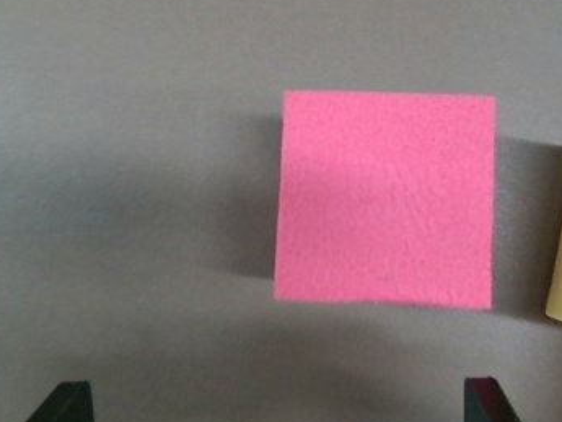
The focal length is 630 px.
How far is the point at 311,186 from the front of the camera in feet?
0.591

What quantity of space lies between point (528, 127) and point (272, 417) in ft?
0.468

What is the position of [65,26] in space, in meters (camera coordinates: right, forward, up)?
(-0.084, 0.248, 0.073)

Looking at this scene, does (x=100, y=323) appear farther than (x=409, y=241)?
Yes

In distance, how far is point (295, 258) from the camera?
18.0 cm

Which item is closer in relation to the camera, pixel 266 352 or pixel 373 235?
pixel 373 235

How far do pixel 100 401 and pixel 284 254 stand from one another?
0.108m

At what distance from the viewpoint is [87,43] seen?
0.810ft

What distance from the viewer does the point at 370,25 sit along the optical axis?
236mm

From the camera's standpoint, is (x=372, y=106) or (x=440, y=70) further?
(x=440, y=70)

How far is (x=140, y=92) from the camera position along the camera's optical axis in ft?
0.802

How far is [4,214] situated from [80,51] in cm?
6.9

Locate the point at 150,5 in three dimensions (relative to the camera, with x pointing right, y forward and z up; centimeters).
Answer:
(-5.1, 24.5, 8.1)

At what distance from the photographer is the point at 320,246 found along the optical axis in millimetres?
179

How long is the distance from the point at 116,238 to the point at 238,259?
4.7 centimetres

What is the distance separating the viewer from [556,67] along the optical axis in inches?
8.99

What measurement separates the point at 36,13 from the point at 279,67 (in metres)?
0.099

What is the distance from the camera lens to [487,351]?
0.752ft

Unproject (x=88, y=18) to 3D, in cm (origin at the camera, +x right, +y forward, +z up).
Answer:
(-7.5, 24.7, 7.6)

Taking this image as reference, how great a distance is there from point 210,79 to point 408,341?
0.123 meters

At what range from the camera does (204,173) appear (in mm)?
241
